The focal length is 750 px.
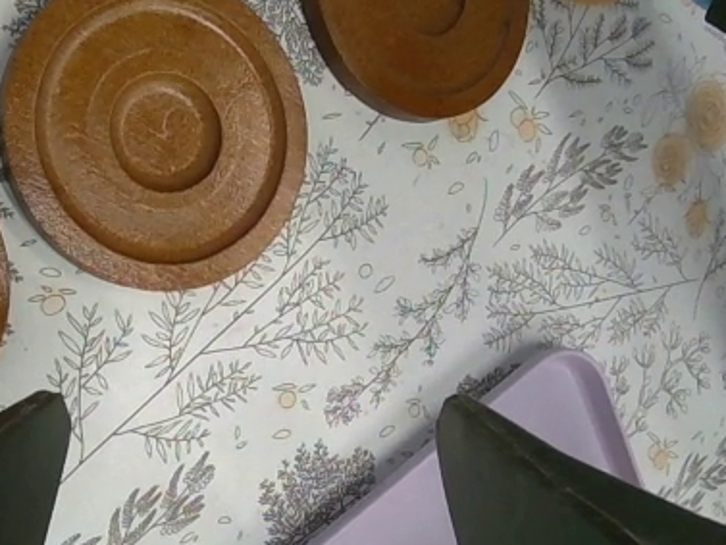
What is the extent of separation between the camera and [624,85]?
398mm

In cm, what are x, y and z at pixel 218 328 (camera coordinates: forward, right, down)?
(27.6, -5.4, 2.1)

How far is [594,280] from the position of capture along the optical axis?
391mm

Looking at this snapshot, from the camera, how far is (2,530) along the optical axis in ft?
0.345

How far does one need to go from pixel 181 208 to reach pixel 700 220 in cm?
30.5

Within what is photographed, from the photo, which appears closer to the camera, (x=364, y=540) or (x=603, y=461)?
(x=364, y=540)

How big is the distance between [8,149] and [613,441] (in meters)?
0.316

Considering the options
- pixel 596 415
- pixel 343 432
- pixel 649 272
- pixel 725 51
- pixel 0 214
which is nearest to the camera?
pixel 0 214

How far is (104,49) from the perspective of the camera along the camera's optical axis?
240 millimetres

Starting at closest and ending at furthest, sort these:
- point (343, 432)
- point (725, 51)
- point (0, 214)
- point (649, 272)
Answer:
point (0, 214)
point (343, 432)
point (649, 272)
point (725, 51)

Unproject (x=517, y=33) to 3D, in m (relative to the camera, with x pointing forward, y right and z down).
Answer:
(0.341, 0.066, -0.103)

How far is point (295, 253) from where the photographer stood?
29.4 cm

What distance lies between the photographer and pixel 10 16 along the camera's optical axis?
0.760 ft

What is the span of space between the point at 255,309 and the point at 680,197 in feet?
0.854

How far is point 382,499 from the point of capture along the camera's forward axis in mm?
306

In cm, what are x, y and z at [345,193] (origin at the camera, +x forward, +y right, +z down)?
(30.6, -0.8, -3.2)

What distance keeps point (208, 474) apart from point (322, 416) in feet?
0.174

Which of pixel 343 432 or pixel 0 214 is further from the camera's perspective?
pixel 343 432

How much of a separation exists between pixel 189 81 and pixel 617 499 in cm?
21.0

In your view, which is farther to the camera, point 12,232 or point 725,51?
point 725,51

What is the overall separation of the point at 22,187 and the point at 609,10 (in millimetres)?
297

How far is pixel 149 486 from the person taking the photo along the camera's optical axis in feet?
0.861

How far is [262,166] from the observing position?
0.274 metres
